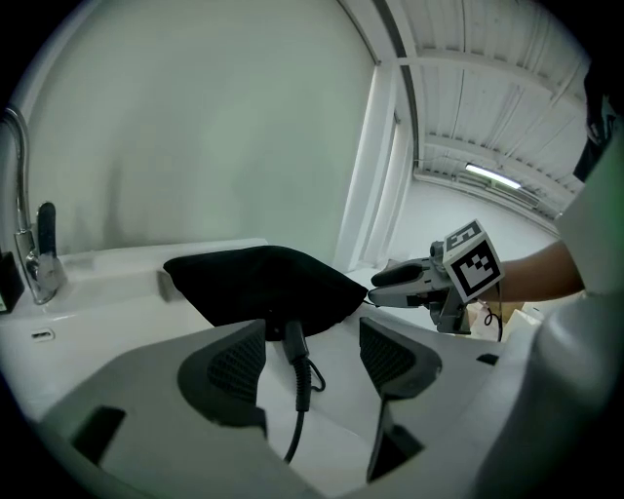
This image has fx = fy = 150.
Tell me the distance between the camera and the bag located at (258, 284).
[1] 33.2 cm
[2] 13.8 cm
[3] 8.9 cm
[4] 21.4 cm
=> 4
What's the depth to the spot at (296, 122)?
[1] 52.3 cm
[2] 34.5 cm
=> 1
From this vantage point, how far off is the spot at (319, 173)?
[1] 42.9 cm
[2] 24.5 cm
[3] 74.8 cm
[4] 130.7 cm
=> 3
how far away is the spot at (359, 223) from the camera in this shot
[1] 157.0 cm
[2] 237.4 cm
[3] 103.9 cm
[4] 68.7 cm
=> 3
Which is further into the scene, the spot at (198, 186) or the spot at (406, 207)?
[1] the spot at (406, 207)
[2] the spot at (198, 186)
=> 1
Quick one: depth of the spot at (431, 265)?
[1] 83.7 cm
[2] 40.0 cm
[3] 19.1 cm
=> 3
